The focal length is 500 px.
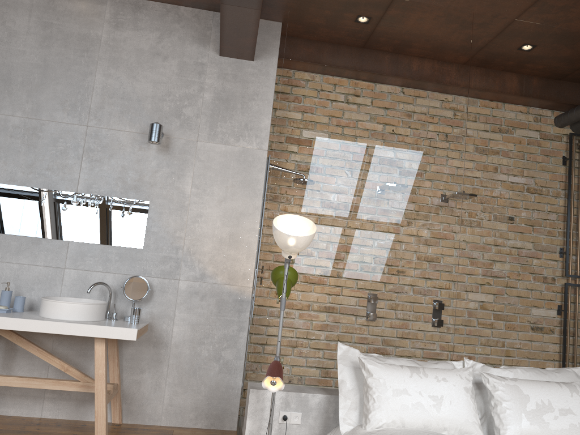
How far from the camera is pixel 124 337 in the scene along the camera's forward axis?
331 centimetres

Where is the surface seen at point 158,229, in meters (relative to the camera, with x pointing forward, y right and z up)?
(3.97, -1.04, -0.09)

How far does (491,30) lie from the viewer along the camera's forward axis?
3857 mm

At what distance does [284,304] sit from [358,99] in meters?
1.60

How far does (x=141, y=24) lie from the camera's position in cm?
414

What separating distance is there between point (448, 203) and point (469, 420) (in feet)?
4.91

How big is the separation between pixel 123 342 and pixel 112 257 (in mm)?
655

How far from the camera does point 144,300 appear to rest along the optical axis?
389cm

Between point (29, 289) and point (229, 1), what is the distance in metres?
2.59

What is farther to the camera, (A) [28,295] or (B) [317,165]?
(A) [28,295]

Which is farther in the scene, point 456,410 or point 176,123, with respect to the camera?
point 176,123

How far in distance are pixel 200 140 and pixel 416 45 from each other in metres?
1.83

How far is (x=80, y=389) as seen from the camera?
3502 mm

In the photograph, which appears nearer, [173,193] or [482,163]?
[482,163]

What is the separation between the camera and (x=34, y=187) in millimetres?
3881

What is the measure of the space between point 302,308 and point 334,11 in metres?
2.17

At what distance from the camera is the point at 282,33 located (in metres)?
4.48

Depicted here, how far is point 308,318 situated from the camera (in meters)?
3.42

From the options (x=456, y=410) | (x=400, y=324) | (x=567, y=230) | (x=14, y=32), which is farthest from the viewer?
(x=14, y=32)

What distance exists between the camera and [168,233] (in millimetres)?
3977

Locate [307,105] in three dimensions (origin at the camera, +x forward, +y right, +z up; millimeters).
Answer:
(3589, 123, 803)

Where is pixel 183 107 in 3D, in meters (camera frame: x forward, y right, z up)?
(4.11, -0.87, 0.90)

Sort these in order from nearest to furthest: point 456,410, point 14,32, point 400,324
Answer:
point 456,410
point 400,324
point 14,32
